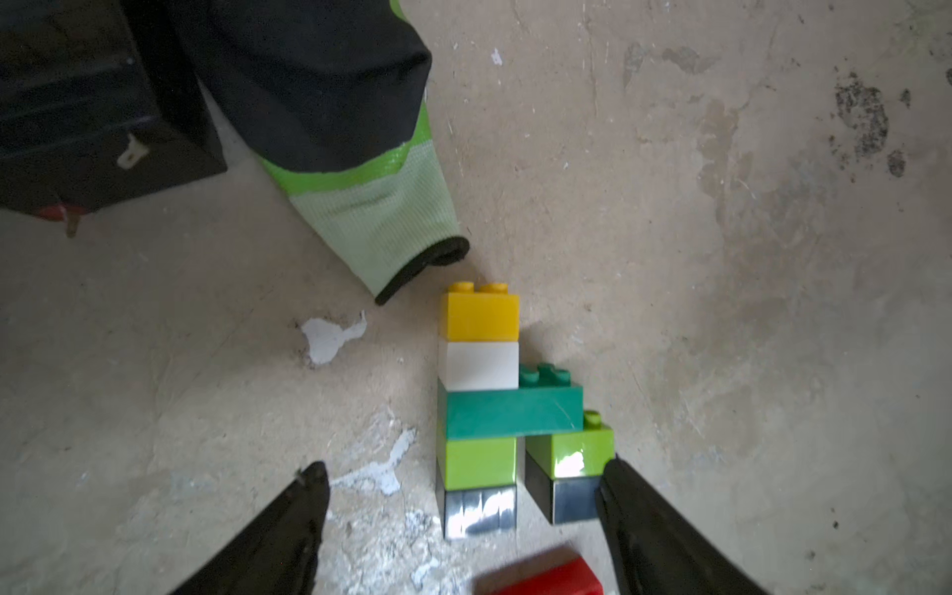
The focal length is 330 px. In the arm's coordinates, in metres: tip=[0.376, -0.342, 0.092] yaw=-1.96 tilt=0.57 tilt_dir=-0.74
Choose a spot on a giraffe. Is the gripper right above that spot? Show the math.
Giraffe: pixel (509, 412)
Going straight down, the gripper lands at: (448, 428)
Gap right in the picture ≈ 0.027 m
Gap up in the picture ≈ 0.005 m
Picture right, in the arm's axes = (cos(yaw), sin(yaw)) = (cos(-1.96), sin(-1.96)) = (-0.379, -0.925)
Picture up, in the arm's axes = (-sin(yaw), cos(yaw)) = (0.925, -0.379)
Move = gap right × picture right + gap up × picture up = 0.027 × (-0.379, -0.925) + 0.005 × (0.925, -0.379) = (-0.006, -0.027) m
New position = tip + move = (0.376, -0.342) + (-0.006, -0.027) = (0.370, -0.369) m
Length of the move = √((-0.006)² + (-0.027)²) = 0.028 m
Lined up (within 0.02 m)? 0.028 ≥ 0.02, so no
